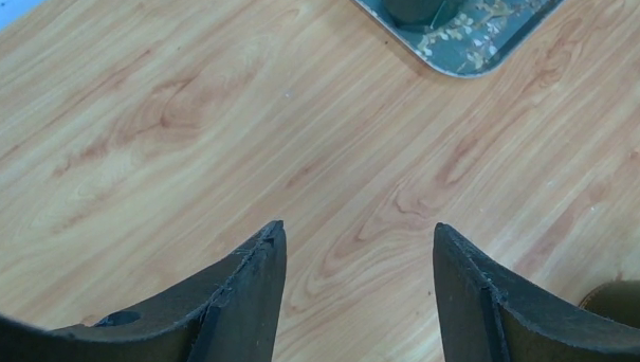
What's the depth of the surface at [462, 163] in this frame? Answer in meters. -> 0.365 meters
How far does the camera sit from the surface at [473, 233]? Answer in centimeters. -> 35.2 centimeters
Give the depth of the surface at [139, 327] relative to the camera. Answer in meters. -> 0.070 meters
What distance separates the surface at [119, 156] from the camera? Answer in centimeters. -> 37.1 centimeters
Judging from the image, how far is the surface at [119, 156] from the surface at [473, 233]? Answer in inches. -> 11.2 inches
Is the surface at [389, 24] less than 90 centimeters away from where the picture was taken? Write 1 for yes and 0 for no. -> 1
